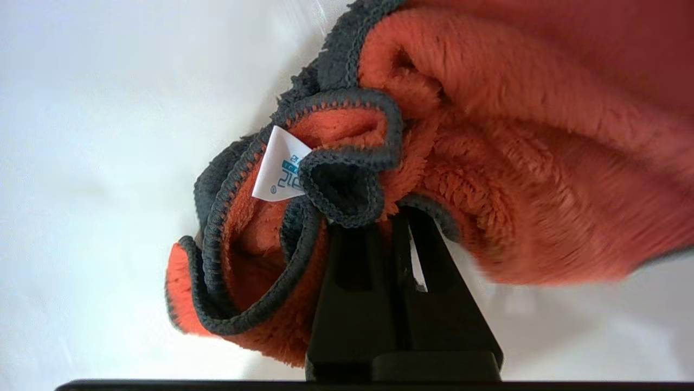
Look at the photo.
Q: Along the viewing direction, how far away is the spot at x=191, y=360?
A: 16 cm.
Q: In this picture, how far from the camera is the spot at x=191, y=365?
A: 16 cm.
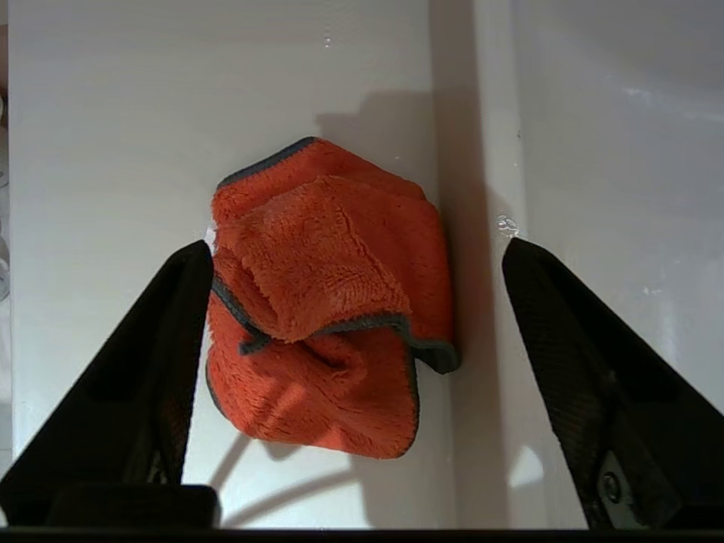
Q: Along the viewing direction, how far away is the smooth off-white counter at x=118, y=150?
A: 23 cm.
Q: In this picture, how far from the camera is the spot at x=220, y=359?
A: 21 cm.
